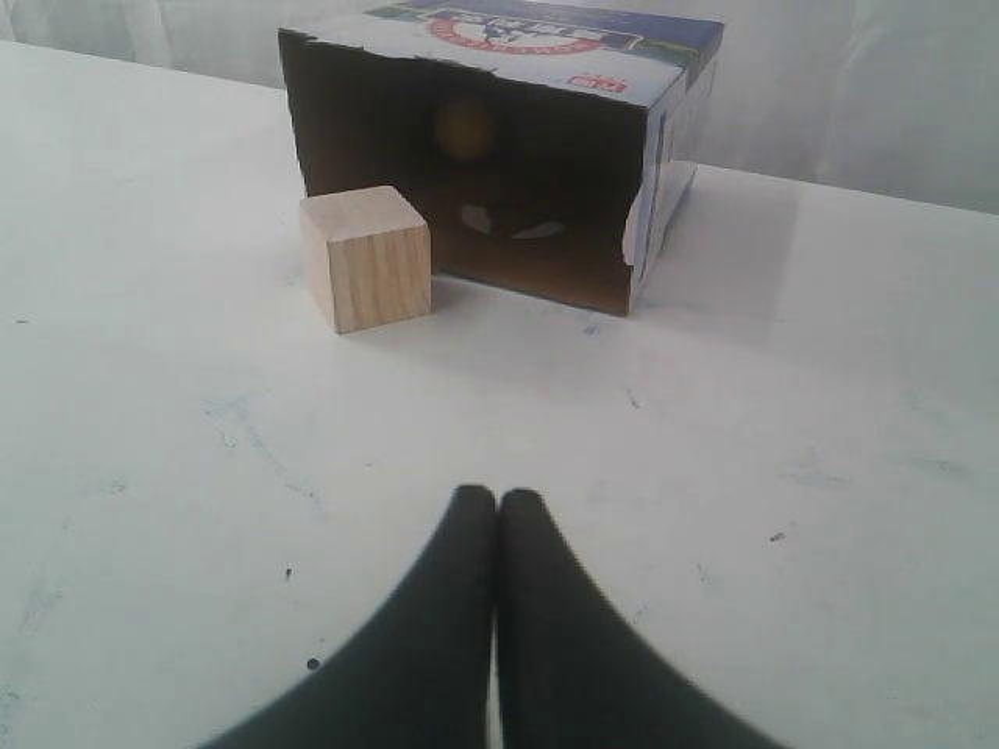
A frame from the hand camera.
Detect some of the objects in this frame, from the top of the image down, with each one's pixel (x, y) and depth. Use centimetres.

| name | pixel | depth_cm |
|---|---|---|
| open cardboard box | [601, 113] | 41.3 |
| wooden block | [369, 250] | 42.9 |

